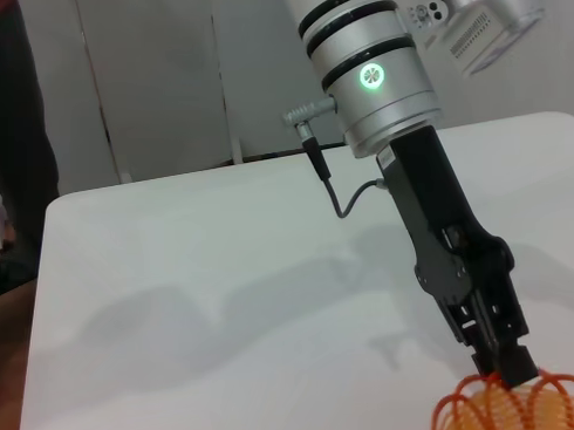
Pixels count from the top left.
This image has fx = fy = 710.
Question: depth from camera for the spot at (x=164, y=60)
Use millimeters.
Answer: about 1988 mm

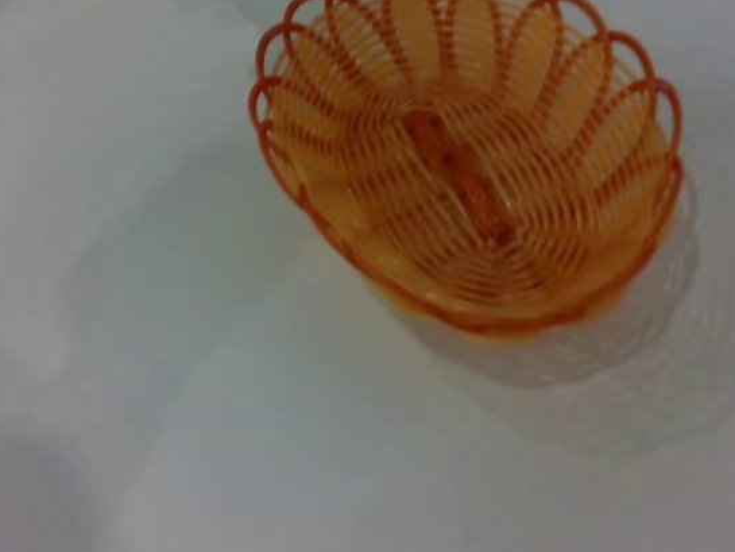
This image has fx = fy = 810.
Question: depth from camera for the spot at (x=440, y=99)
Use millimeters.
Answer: about 348 mm

